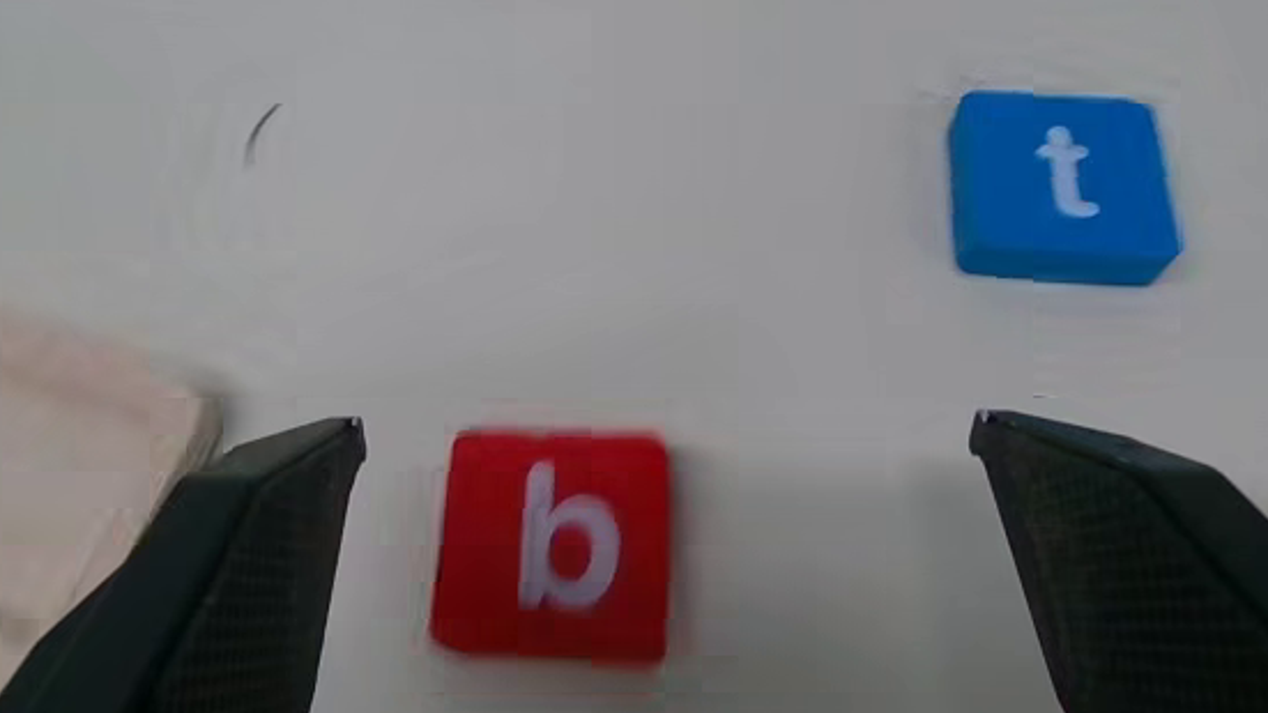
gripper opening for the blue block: 3.2 cm.
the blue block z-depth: 14.4 cm.
